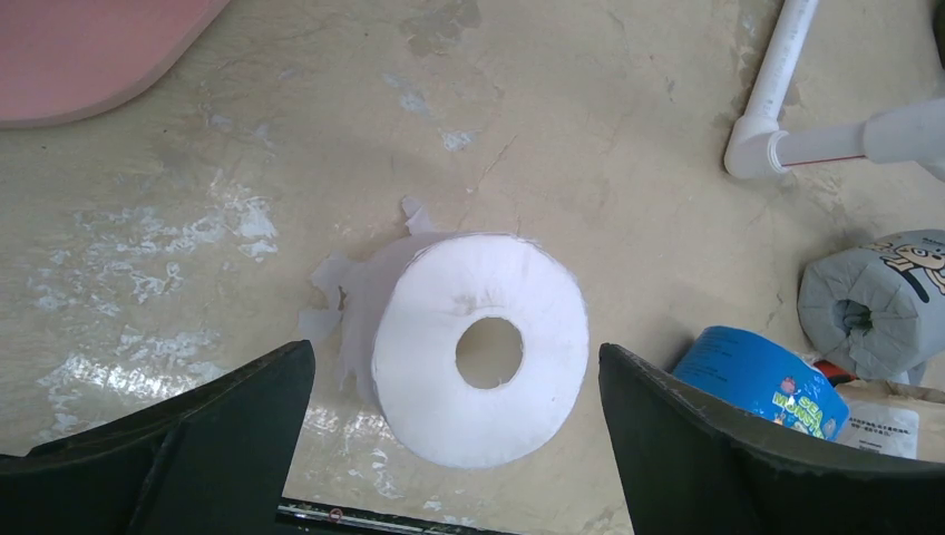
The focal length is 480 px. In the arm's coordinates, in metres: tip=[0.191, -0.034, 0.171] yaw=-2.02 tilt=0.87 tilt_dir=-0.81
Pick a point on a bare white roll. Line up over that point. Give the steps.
Bare white roll: at (441, 281)
Going straight down, the gripper lands at: (402, 319)
Gap right in the picture ≈ 0.017 m
Gap up in the picture ≈ 0.016 m
Picture right, in the arm's axes = (cos(yaw), sin(yaw)) = (cos(-2.02), sin(-2.02)) = (-0.434, -0.901)
Picture up, in the arm's axes = (-sin(yaw), cos(yaw)) = (0.901, -0.434)
Move = gap right × picture right + gap up × picture up = 0.017 × (-0.434, -0.901) + 0.016 × (0.901, -0.434) = (0.007, -0.022) m
Goal = tip + move = (0.191, -0.034) + (0.007, -0.022) = (0.198, -0.056) m
Length of the move = √(0.007² + (-0.022)²) = 0.023 m
Lined up before the move (within 0.02 m)? 0.023 ≥ 0.02, so no
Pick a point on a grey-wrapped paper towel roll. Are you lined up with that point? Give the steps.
Grey-wrapped paper towel roll: at (870, 300)
Going straight down, the gripper lands at: (402, 319)
Gap right in the picture ≈ 0.410 m
Gap up in the picture ≈ -0.009 m (measured in the arm's xy plane; from this camera angle, the point appears above the landing spot)
Picture right, in the arm's axes = (cos(yaw), sin(yaw)) = (cos(-2.02), sin(-2.02)) = (-0.434, -0.901)
Picture up, in the arm's axes = (-sin(yaw), cos(yaw)) = (0.901, -0.434)
Move = gap right × picture right + gap up × picture up = 0.410 × (-0.434, -0.901) + (-0.009) × (0.901, -0.434) = (-0.186, -0.366) m
Goal = tip + move = (0.191, -0.034) + (-0.186, -0.366) = (0.005, -0.400) m
Length of the move = √((-0.186)² + (-0.366)²) = 0.411 m
Lined up (within 0.02 m)? 0.411 ≥ 0.02, so no
